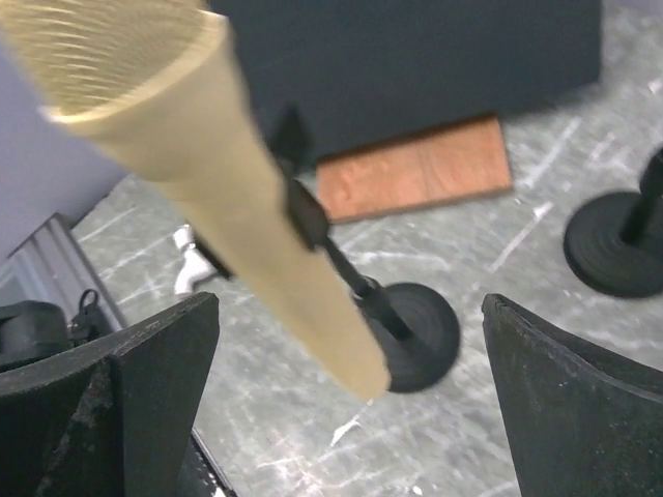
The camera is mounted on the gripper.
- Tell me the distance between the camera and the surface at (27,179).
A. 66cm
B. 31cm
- A
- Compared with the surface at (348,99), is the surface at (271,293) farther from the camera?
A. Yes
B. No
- B
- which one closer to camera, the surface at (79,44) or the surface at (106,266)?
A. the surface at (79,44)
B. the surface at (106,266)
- A
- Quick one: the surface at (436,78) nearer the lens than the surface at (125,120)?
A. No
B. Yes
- A
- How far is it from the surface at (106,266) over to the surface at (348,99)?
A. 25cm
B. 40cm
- B
